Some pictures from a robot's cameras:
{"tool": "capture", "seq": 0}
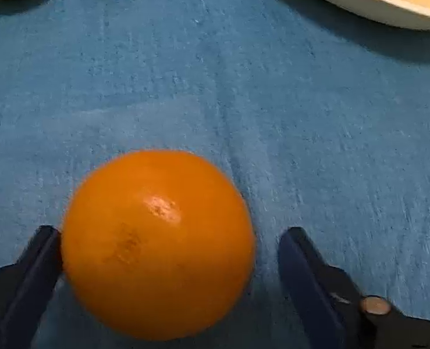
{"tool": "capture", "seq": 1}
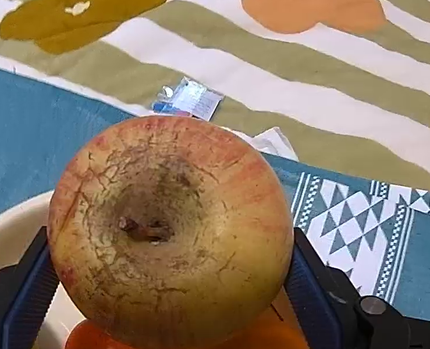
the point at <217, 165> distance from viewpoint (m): 0.089
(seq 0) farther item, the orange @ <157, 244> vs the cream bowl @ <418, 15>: cream bowl
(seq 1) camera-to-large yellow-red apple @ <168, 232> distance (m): 0.086
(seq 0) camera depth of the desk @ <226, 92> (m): 0.155
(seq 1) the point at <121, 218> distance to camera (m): 0.086
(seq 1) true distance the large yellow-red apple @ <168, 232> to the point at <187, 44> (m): 0.448
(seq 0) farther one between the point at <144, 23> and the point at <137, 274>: point at <144, 23>
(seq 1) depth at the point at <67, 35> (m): 0.482
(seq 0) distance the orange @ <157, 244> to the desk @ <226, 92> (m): 0.089
